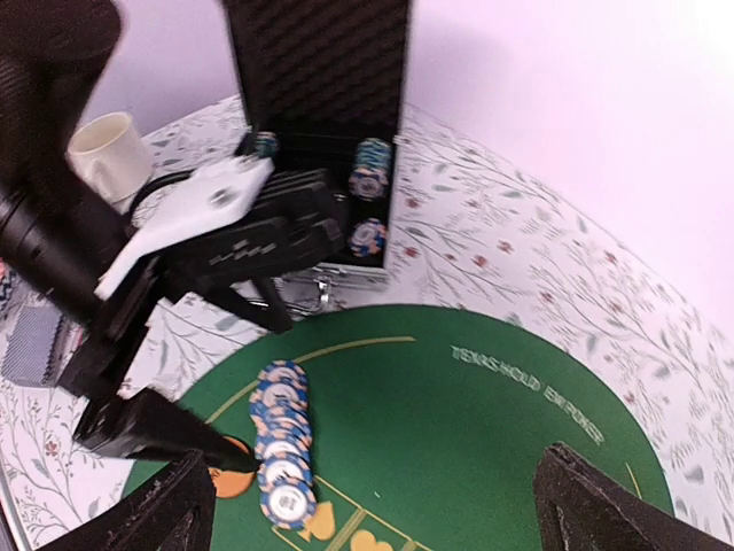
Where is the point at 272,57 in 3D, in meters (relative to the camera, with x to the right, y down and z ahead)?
(-0.107, -0.239, 0.383)

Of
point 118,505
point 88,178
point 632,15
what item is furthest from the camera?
point 88,178

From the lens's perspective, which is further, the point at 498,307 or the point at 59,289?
the point at 498,307

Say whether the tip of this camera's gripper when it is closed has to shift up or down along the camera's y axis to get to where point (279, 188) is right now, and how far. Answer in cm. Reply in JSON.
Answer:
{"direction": "up", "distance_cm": 7.9}

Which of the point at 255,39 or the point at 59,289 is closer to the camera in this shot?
the point at 59,289

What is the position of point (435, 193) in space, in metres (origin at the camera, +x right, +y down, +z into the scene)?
(0.080, -0.096, 0.461)

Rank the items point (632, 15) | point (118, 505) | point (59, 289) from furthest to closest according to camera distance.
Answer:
1. point (632, 15)
2. point (59, 289)
3. point (118, 505)

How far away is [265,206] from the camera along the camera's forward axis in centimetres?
11.9

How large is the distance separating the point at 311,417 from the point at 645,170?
1.424 feet

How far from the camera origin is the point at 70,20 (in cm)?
8.3

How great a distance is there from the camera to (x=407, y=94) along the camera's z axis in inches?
22.91

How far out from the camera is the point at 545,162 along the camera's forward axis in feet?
1.531

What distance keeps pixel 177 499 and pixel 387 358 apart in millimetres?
262

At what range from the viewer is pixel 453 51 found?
1.543 ft

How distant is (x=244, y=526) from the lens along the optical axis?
0.239 metres

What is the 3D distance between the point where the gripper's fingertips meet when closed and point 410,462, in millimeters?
208

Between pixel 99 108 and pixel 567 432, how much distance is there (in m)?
0.743

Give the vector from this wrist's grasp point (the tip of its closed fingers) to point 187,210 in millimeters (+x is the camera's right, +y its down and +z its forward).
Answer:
(-63, -74, 30)

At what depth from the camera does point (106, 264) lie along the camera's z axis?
139 millimetres

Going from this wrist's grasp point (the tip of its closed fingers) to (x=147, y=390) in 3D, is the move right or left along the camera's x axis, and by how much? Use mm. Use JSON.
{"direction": "left", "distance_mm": 82}

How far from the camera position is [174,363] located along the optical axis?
0.315m

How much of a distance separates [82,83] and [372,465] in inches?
11.53

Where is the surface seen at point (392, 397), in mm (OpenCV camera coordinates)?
(20, 102, 309)

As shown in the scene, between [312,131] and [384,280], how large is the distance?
0.221 meters

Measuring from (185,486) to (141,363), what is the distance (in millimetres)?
284

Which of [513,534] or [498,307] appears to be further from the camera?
[498,307]

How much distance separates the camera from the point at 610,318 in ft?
1.197
